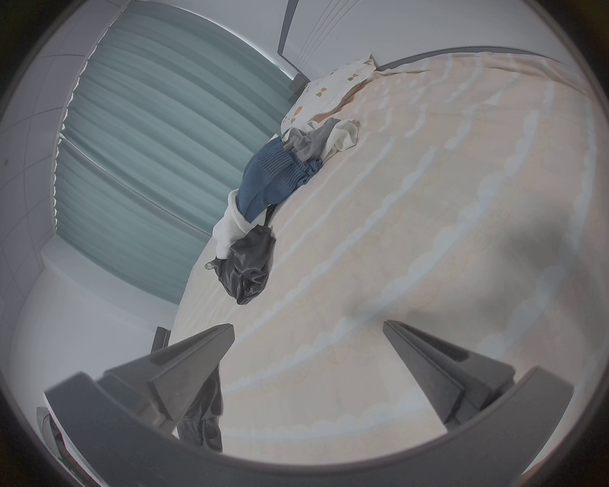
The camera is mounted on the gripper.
lens-to-point (251, 339) distance = 22.9 cm
point (236, 275)/point (212, 123) closer to camera = point (236, 275)
point (236, 275) ↔ point (225, 386) distance = 20.6 cm
point (185, 116) camera range = 97.3 cm
